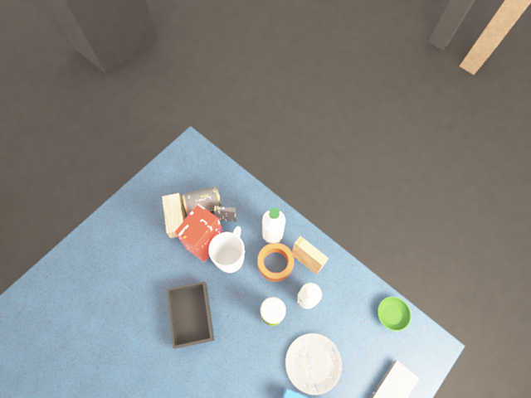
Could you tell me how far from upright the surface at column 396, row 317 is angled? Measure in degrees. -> 89
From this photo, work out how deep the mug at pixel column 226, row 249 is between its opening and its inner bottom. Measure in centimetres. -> 11.9
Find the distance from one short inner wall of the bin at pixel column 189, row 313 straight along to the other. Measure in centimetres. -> 15.1
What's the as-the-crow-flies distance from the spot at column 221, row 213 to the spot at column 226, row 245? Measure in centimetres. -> 9.8
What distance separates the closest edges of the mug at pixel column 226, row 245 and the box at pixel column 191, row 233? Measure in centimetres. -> 1.1
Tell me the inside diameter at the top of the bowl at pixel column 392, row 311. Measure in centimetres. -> 9.0
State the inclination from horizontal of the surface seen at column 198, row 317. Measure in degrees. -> 0
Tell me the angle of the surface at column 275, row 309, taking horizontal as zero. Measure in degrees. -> 0
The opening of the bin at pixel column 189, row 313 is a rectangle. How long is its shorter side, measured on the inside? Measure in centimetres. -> 9.8
